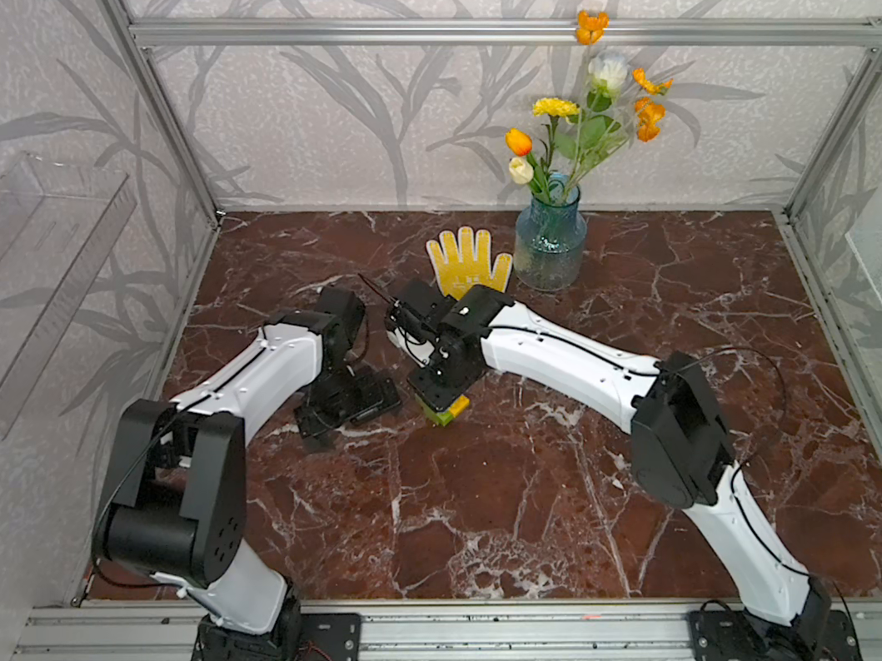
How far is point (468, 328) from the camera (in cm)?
65.1
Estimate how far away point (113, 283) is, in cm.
96.1
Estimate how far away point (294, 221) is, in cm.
122.9
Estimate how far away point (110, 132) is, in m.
0.955
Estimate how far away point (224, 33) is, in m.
0.954
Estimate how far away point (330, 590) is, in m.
0.797
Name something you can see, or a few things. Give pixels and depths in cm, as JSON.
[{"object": "blue glass vase", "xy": [551, 231], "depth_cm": 105.6}, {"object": "artificial flower bouquet", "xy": [578, 141], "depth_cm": 96.8}]
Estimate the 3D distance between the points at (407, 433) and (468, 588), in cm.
23.5
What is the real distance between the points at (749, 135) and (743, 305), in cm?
32.1
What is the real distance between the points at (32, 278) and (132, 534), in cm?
49.2
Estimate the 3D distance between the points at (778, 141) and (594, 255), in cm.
41.0
